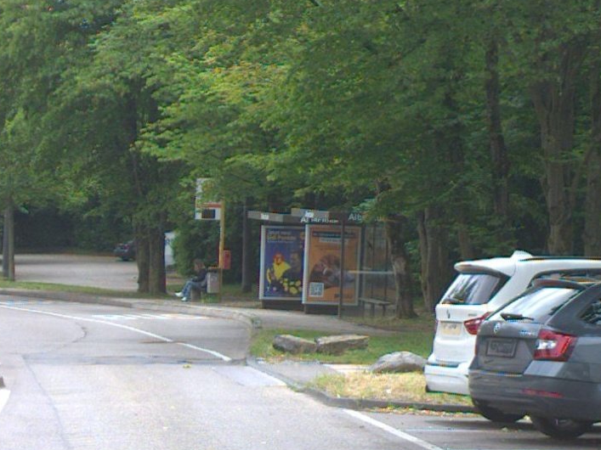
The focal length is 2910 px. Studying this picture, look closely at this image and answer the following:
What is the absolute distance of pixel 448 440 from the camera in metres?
24.6

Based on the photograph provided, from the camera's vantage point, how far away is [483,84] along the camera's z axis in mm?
53051

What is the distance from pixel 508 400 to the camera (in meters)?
24.3

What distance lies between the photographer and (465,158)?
2068 inches

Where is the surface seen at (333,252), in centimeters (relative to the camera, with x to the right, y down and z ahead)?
(78, 65, 6852)

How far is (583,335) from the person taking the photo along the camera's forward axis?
2402 cm

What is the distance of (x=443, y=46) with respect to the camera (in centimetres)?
4902

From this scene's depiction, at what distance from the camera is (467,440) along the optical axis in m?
24.7

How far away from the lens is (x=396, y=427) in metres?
26.4

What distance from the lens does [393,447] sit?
23.8 m

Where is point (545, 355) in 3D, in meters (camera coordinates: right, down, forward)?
(2.04, 1.08, 24.32)

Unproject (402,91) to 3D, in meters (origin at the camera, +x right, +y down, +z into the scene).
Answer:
(1.75, -2.27, 50.11)
